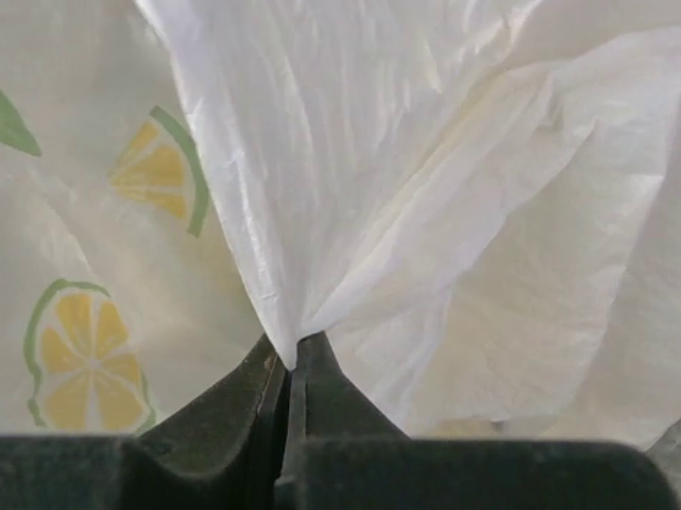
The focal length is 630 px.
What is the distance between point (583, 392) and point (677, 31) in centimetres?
13.4

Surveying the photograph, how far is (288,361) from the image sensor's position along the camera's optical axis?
0.370ft

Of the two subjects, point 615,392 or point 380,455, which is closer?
point 380,455

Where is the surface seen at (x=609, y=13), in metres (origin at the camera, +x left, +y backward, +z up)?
(-0.094, -0.222, 0.085)

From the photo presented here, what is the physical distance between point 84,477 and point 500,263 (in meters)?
0.214

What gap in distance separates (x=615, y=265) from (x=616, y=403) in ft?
0.186

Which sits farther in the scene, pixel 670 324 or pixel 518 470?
pixel 670 324

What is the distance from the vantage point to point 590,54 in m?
0.212

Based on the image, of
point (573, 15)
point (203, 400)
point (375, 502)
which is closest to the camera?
point (375, 502)

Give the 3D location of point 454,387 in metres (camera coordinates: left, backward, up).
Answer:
(-0.043, -0.237, -0.050)

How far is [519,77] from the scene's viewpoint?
208 mm

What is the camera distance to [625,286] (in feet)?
0.755

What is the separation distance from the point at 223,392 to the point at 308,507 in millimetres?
67

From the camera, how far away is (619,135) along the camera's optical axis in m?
0.212

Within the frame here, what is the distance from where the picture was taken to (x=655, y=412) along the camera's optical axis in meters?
0.235

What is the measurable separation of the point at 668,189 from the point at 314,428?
182mm

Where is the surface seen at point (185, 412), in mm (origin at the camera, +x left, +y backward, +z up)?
(22, -89, -22)

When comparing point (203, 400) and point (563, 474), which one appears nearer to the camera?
point (563, 474)

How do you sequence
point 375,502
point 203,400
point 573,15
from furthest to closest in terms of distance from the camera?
point 573,15, point 203,400, point 375,502

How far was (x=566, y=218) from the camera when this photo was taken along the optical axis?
22.5 centimetres

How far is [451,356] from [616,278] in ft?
0.213

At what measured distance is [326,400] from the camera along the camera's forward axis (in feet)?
0.305

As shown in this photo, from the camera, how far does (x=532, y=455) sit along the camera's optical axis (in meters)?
0.034
